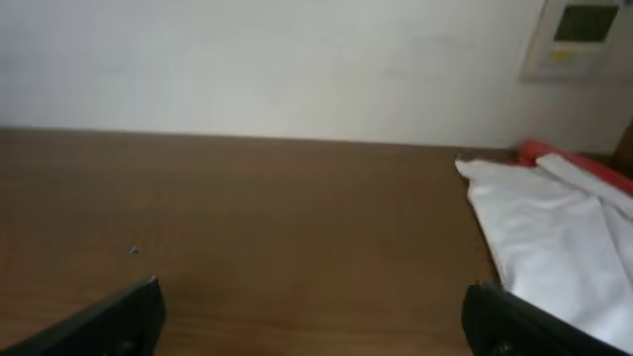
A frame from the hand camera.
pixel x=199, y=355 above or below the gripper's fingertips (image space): Below
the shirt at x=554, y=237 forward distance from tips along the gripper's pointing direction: 240 millimetres
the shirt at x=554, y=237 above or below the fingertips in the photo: Above
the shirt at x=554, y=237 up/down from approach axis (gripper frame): Down: 148 millimetres
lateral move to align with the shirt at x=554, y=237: Right: 281 millimetres
